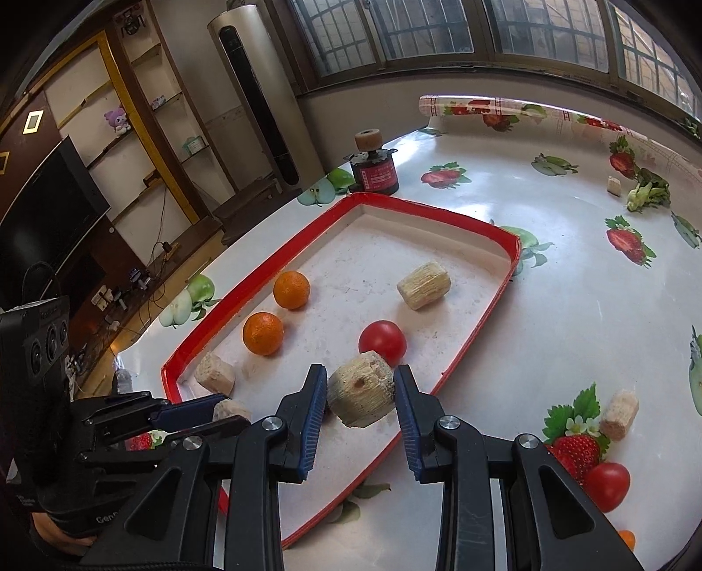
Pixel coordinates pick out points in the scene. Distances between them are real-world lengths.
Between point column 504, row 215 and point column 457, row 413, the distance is 8.7 inches.
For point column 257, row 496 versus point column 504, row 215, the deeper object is point column 504, row 215.
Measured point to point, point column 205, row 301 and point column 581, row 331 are 15.4 inches apart.
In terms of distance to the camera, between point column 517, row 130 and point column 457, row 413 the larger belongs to point column 517, row 130.
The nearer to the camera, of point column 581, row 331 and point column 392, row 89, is point column 581, row 331.
